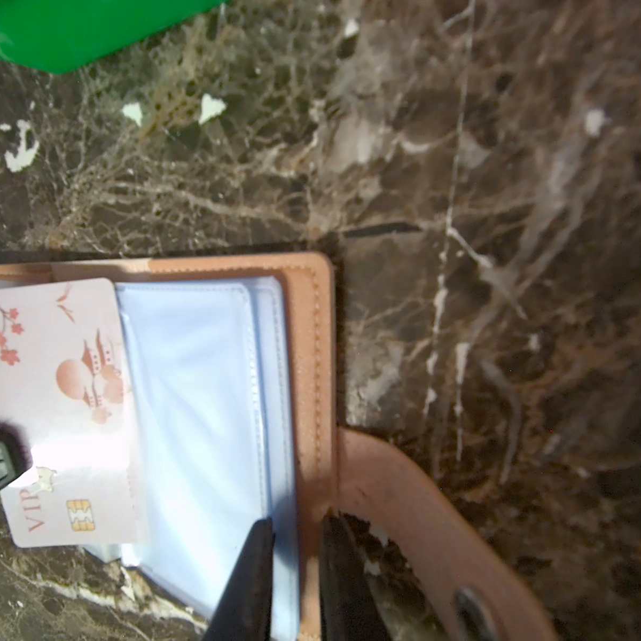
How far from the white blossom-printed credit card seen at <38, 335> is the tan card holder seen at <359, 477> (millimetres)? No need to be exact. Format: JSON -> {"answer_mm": 104}
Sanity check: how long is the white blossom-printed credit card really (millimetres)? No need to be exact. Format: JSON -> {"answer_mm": 89}
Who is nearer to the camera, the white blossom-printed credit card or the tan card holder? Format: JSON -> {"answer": "tan card holder"}
